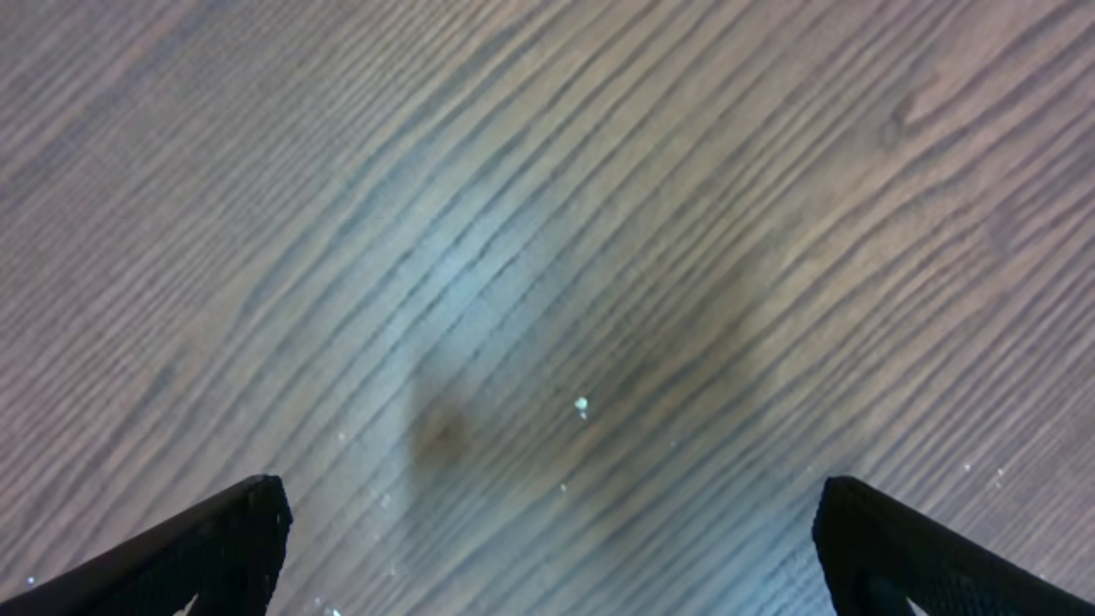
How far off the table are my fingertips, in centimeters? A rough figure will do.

10 centimeters

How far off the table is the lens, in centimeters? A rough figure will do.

19 centimeters

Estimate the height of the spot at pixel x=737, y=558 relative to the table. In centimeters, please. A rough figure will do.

0 centimeters

